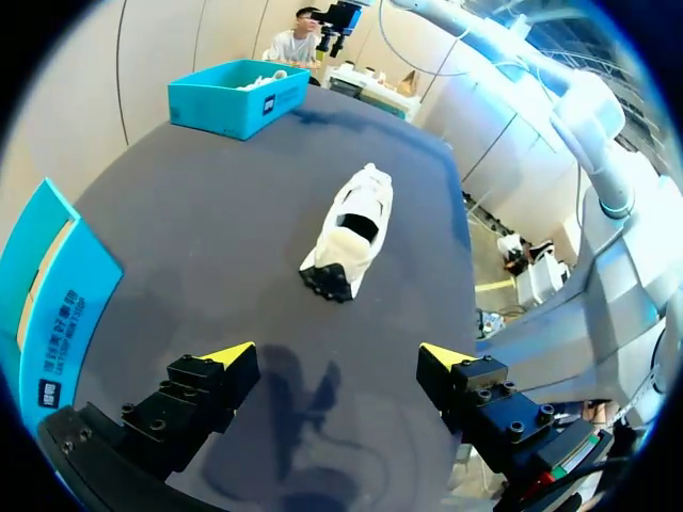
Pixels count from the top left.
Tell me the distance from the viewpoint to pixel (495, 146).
156.7 cm
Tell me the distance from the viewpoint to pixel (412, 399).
29.1 cm
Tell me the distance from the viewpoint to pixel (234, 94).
36.1 cm
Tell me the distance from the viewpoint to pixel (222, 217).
35.1 cm
